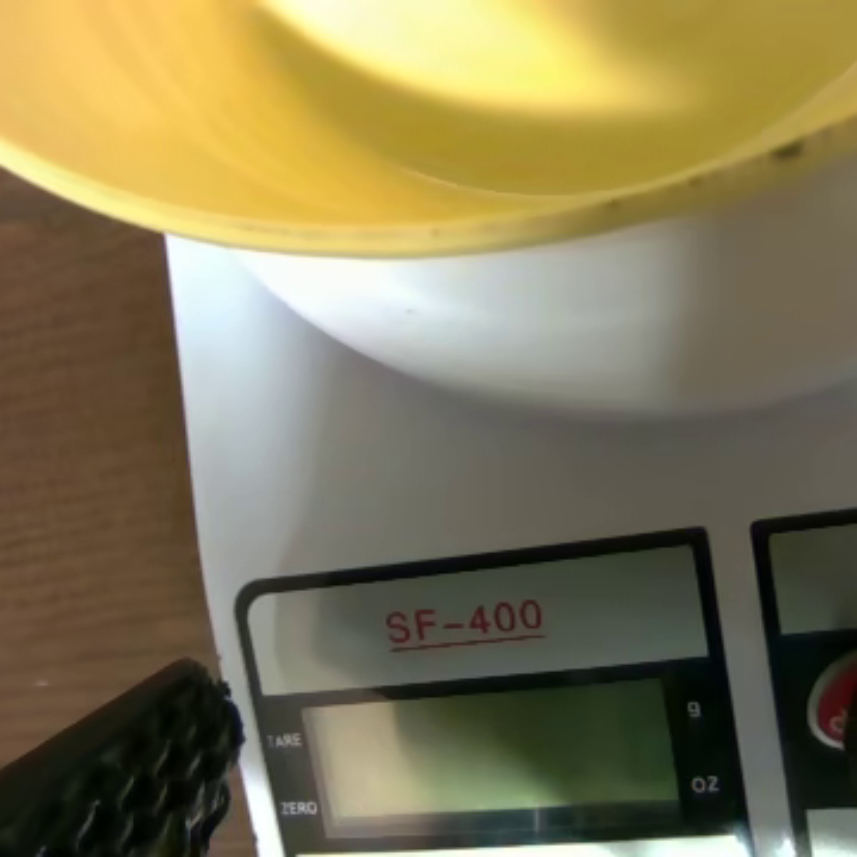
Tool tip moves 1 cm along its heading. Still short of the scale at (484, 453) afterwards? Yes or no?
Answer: Yes.
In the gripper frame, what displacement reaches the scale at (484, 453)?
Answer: Left 0.7 cm / up 2.3 cm / forward 2.2 cm.
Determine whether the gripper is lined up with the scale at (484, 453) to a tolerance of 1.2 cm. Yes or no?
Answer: No.
